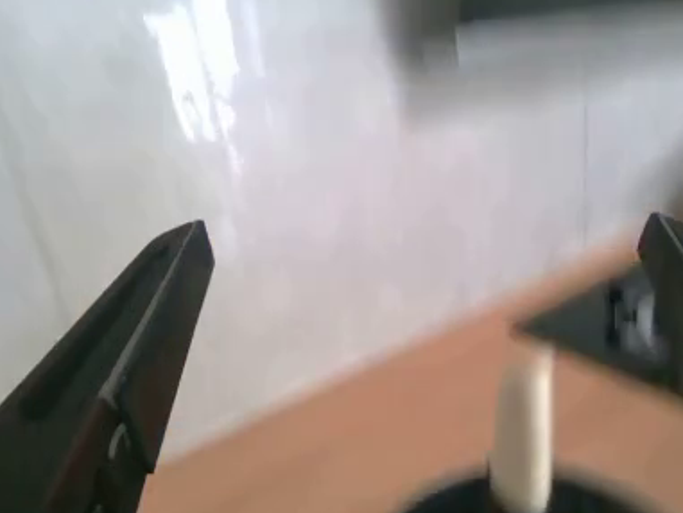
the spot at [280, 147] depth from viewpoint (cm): 66
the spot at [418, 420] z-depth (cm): 66
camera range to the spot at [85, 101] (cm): 57
